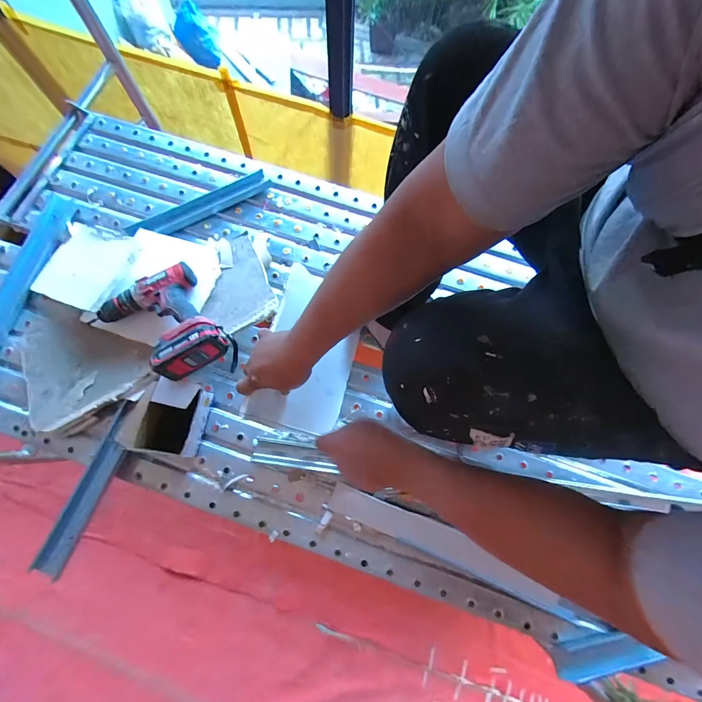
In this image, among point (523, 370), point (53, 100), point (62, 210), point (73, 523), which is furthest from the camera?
point (53, 100)

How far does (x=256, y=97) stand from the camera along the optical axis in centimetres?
131.2

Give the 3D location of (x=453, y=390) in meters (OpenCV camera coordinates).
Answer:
(0.088, 0.034, 0.277)

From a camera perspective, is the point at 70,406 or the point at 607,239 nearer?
the point at 607,239

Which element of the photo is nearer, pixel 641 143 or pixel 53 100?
pixel 641 143

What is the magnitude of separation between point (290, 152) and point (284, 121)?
0.146 m

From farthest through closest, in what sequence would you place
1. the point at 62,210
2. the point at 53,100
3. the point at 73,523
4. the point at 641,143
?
1. the point at 53,100
2. the point at 62,210
3. the point at 73,523
4. the point at 641,143

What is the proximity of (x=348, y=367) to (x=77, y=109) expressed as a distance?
103.8 cm

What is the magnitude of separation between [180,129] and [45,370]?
1.513 m

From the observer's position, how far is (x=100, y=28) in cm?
88.6

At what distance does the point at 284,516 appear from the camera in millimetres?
624

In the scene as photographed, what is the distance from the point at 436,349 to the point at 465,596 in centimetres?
57.2

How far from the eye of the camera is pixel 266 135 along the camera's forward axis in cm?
144.9

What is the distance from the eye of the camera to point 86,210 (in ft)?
2.592

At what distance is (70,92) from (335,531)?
240.0 cm

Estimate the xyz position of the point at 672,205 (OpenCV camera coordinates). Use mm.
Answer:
(190, -86, 190)

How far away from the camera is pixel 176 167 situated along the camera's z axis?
83.7 cm

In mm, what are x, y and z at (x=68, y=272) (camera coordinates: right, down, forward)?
(-621, -173, 709)

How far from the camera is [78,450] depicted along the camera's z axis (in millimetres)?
641

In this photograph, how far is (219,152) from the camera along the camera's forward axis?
0.853 meters

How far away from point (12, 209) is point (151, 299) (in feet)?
1.757

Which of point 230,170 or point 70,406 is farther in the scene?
point 230,170

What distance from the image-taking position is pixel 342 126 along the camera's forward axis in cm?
129.0
